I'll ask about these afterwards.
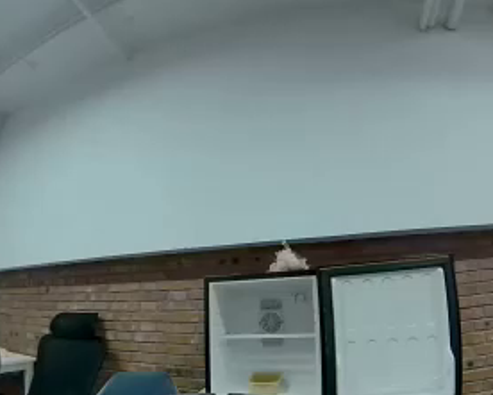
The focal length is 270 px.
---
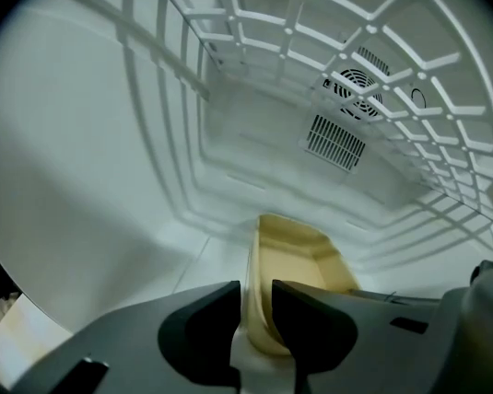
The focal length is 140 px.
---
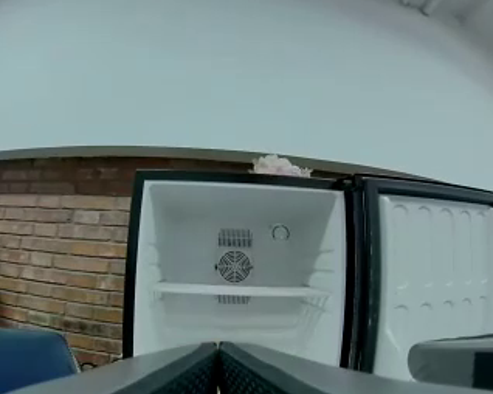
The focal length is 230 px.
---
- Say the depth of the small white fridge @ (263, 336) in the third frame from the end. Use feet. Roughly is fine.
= 3
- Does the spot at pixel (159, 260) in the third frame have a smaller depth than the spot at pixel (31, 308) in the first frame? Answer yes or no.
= Yes
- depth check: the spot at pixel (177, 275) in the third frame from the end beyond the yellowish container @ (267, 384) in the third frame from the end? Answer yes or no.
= Yes
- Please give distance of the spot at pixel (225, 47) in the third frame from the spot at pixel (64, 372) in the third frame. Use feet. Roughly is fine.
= 4
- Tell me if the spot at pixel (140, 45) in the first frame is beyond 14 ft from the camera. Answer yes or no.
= No
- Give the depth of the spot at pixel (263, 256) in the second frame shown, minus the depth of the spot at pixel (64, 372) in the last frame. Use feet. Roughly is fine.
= -1
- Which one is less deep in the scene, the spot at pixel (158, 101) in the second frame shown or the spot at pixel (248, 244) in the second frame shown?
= spot at pixel (158, 101) in the second frame shown
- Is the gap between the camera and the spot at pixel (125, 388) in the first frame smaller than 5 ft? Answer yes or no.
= Yes
